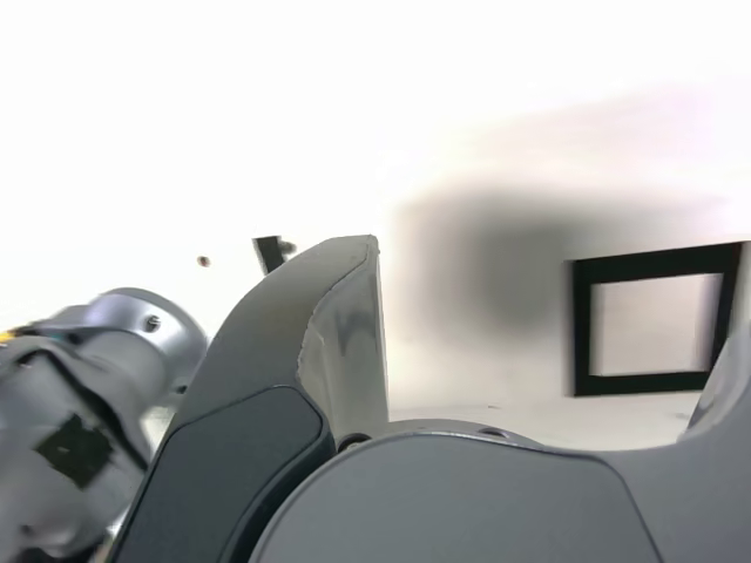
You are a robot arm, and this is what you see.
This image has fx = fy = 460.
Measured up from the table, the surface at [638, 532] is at 0.22m.
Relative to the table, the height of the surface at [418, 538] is 0.23m.
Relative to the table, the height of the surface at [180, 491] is 0.22m.
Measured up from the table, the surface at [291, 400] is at 0.21m.
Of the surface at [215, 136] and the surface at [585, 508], the surface at [585, 508] is higher.
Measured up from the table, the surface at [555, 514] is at 0.22m.
